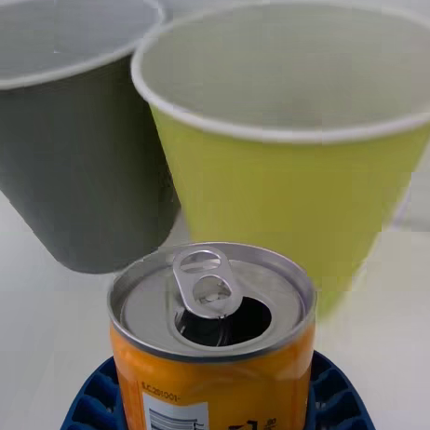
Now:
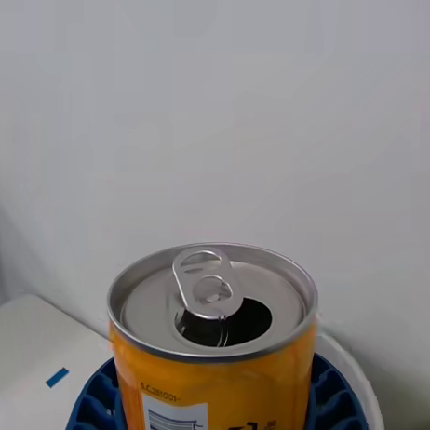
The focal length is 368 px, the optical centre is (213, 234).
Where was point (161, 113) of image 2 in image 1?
out of view
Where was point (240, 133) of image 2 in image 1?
out of view
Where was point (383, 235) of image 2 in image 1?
out of view
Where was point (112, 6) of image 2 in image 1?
out of view
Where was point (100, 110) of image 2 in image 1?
out of view
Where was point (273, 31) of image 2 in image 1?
out of view
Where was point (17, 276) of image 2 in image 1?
out of view
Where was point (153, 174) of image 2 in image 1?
out of view
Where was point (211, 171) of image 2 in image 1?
out of view
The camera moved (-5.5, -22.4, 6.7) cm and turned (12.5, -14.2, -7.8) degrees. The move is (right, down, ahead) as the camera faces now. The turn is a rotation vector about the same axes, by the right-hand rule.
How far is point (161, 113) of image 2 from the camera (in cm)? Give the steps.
In image 1: out of view, so can't triangulate
Estimated depth ≈ 37.1 cm
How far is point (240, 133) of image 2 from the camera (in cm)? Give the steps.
In image 1: out of view, so can't triangulate
Estimated depth ≈ 32.8 cm
